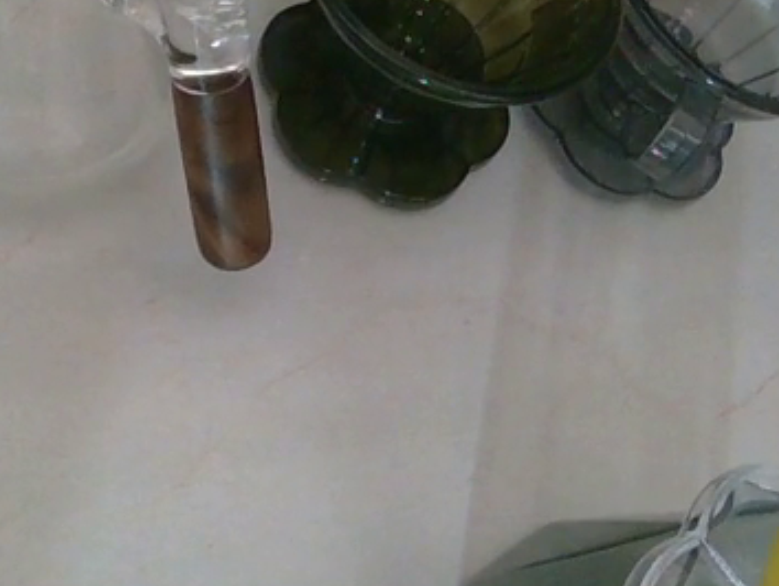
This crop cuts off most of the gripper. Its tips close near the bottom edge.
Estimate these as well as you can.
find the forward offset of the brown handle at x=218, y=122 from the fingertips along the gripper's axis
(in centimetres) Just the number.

14

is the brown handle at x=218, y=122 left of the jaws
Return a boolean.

true

